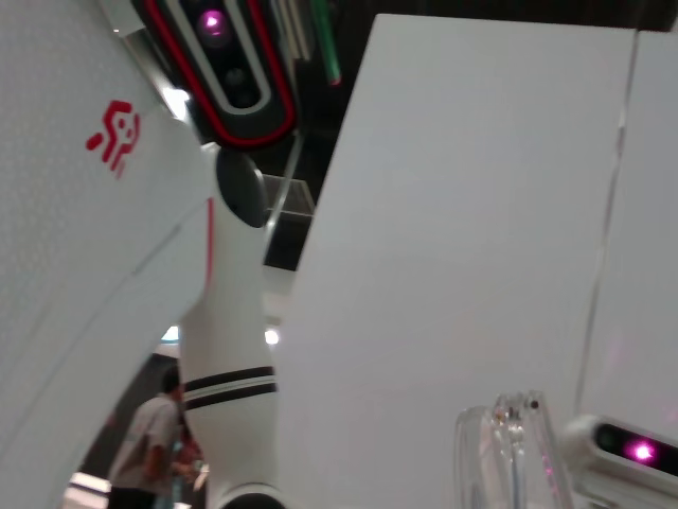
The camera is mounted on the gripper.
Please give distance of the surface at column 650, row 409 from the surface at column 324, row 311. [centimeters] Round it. 42 cm
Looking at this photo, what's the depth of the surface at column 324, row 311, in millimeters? 858 mm
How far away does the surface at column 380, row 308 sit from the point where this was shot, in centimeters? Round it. 85 cm
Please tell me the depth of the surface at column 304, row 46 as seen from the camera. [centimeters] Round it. 336 cm
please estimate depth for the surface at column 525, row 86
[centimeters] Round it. 93 cm
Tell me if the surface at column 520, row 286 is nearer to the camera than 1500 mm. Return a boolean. true
